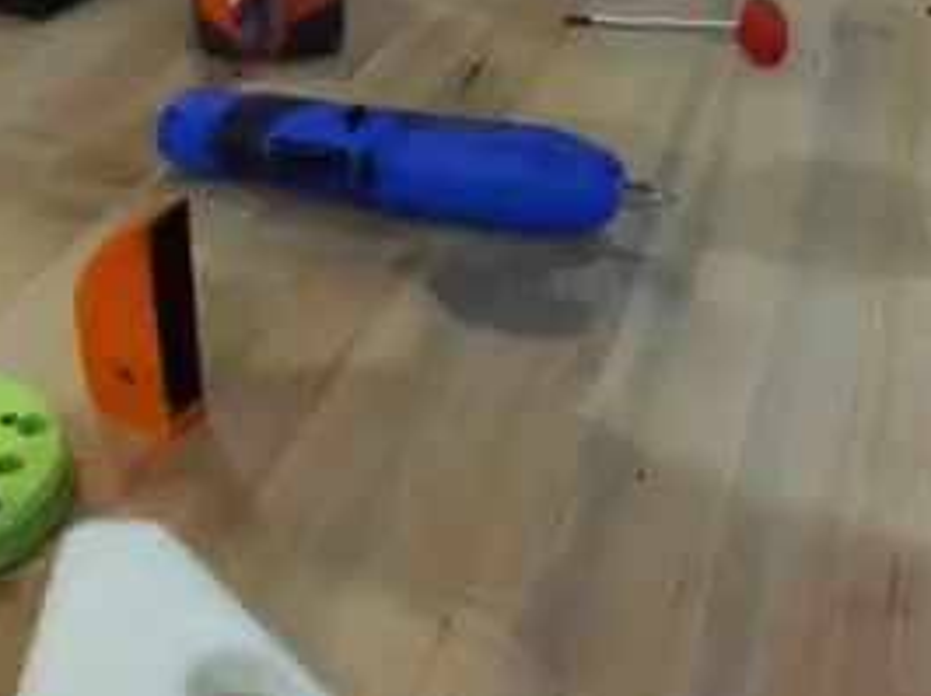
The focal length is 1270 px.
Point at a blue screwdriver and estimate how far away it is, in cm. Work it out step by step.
Pixel: (474, 173)
Edge pixels: (158, 126), (664, 199)
Apparent size = √((664 - 158)² + (199 - 126)²) = 511 px
Physical size ≈ 23.1 cm
Distance from the camera = focal length × physical size / apparent size = 1270 × 23.1 / 511 = 57.4 cm
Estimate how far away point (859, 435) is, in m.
0.454
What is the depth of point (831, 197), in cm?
59.3
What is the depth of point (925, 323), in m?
0.510
